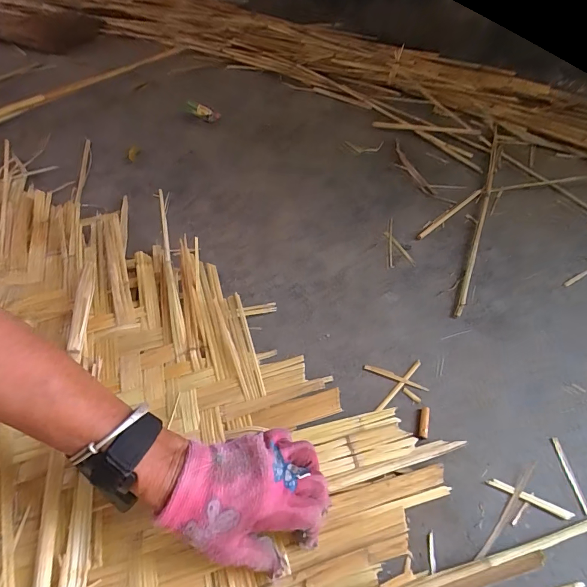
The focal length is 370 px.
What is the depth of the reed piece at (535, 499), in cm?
35.1
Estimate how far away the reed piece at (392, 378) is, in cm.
42.3
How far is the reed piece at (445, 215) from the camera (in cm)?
59.6
